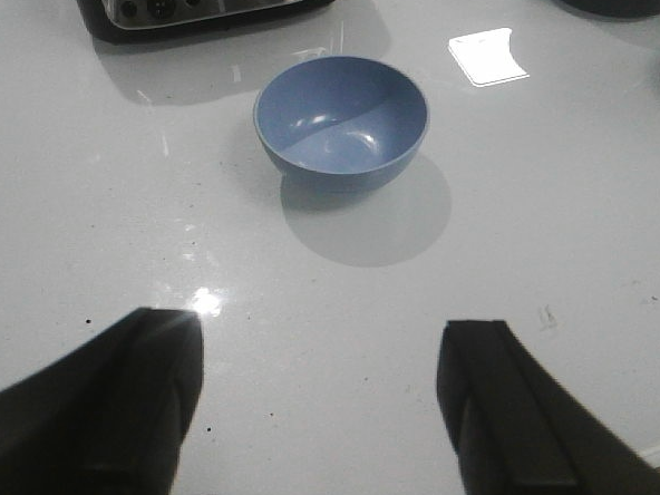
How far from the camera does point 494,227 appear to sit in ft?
1.367

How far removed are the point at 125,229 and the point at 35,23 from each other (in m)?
0.322

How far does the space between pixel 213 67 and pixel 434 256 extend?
0.977 ft

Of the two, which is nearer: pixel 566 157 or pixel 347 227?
pixel 347 227

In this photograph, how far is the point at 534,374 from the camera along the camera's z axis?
92 mm

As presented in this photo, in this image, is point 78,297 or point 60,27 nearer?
point 78,297

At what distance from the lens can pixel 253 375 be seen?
35.4 centimetres

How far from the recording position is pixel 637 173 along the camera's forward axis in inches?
17.51

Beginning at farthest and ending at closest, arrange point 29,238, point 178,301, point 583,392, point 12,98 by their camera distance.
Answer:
point 12,98 → point 29,238 → point 178,301 → point 583,392

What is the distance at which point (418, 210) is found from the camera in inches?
16.92

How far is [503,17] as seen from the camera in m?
0.576

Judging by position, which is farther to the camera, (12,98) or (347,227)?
(12,98)

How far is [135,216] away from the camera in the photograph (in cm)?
42.9

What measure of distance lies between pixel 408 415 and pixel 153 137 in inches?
12.53

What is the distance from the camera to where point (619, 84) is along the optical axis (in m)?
0.511

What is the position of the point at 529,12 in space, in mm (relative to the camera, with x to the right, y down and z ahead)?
(213, -251, 581)

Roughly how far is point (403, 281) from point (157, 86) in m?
0.309

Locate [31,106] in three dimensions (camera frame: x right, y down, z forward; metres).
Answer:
(-0.277, -0.131, 0.506)

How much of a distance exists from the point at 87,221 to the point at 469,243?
0.295 m

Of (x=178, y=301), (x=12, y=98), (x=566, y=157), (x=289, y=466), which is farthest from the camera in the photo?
(x=12, y=98)

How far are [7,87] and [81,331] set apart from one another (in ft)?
0.969

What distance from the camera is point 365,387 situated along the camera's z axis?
349 millimetres

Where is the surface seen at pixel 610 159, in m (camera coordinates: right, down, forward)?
(0.231, -0.072, 0.454)
